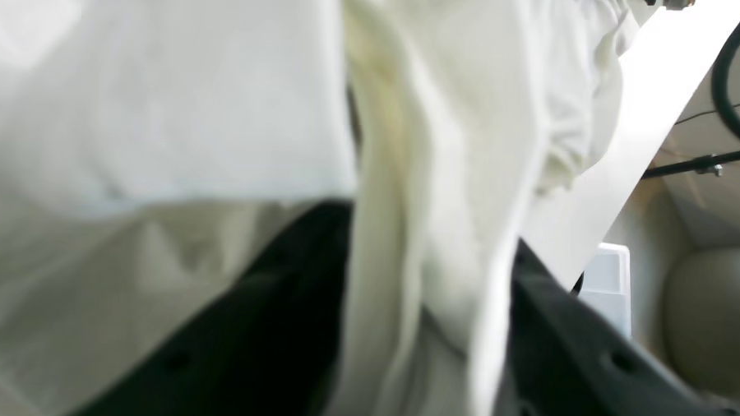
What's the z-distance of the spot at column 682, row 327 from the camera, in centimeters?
~136.9 cm.
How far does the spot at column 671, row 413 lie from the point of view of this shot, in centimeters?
~5.1 cm.
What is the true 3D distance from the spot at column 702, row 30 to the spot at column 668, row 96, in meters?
~0.115 m.
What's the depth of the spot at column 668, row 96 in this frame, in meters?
~0.370 m.
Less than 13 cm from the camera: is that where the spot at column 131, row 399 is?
Yep.
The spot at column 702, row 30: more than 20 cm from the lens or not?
Yep.
